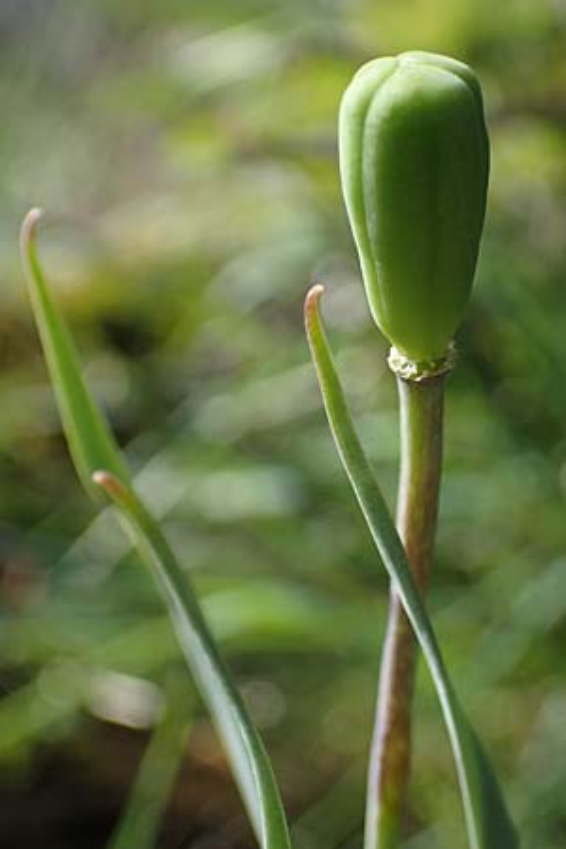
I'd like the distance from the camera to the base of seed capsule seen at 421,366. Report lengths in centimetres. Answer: Maybe 24.7 centimetres.
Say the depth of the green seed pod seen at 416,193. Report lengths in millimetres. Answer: Looks like 236 millimetres.
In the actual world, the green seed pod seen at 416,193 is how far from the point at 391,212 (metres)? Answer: Roughly 0.003 metres in a straight line.
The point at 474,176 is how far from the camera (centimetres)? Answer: That's 23.7 centimetres.
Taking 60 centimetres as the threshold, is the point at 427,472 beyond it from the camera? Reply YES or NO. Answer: NO.
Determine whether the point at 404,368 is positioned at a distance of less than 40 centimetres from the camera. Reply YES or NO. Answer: YES.
